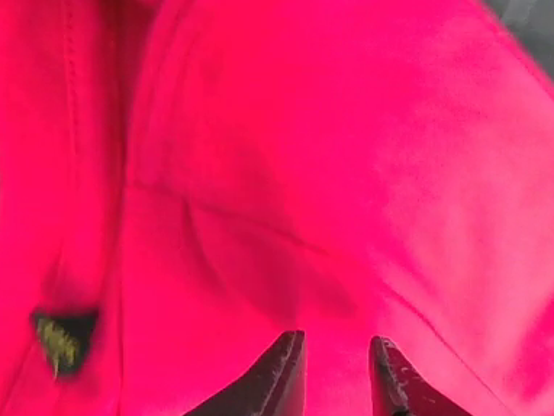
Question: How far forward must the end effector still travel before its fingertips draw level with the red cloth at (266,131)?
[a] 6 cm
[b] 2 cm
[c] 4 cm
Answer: c

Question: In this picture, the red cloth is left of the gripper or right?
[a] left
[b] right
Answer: a

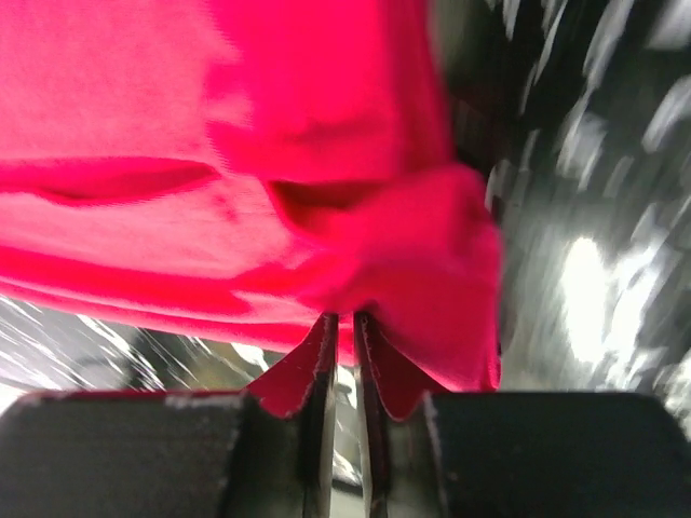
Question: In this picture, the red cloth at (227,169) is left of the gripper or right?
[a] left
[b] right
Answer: a

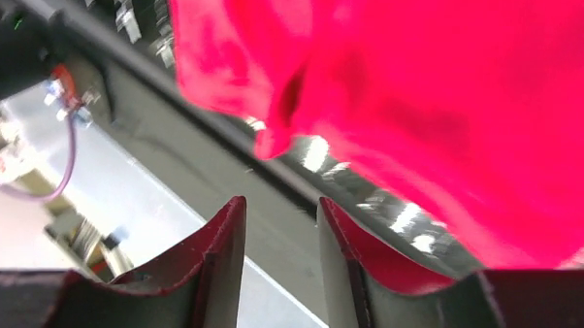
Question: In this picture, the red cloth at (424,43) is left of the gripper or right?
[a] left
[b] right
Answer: b

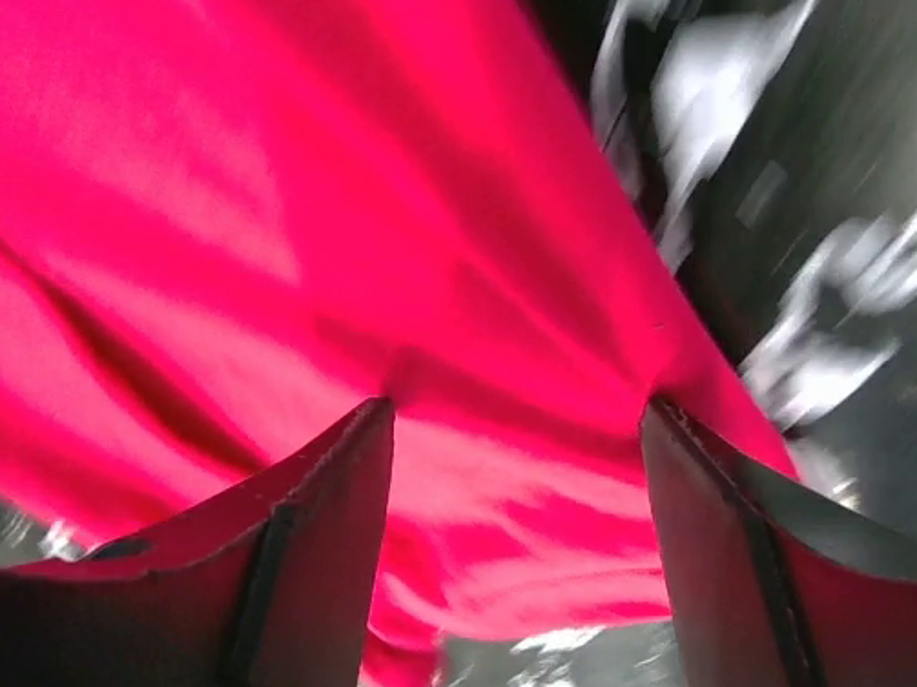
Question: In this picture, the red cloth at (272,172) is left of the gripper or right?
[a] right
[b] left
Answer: b

